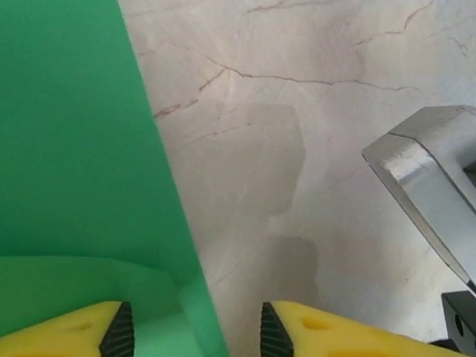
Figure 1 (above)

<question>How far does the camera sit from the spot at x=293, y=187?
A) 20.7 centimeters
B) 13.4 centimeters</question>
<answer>B) 13.4 centimeters</answer>
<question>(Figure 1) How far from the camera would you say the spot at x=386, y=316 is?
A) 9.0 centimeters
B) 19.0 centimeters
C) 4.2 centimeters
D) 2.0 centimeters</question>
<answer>B) 19.0 centimeters</answer>
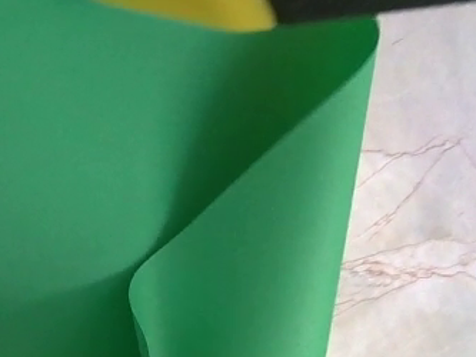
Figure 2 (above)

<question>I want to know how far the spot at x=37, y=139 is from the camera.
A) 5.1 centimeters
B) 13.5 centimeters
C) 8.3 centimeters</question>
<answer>C) 8.3 centimeters</answer>
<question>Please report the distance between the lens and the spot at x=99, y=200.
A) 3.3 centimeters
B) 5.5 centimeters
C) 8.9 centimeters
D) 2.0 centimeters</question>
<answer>C) 8.9 centimeters</answer>
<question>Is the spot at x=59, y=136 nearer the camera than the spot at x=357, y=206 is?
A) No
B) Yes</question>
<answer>B) Yes</answer>
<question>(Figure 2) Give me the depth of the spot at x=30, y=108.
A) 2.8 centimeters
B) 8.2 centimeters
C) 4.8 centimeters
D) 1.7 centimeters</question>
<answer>B) 8.2 centimeters</answer>
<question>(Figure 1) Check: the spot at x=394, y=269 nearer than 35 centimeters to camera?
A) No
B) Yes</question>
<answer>B) Yes</answer>
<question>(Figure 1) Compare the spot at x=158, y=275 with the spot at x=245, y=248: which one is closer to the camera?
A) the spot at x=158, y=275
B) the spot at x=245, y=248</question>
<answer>A) the spot at x=158, y=275</answer>
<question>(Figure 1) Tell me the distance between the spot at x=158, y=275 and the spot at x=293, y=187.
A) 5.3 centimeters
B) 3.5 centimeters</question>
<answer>A) 5.3 centimeters</answer>
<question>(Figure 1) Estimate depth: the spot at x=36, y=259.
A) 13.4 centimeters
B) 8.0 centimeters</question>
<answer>B) 8.0 centimeters</answer>
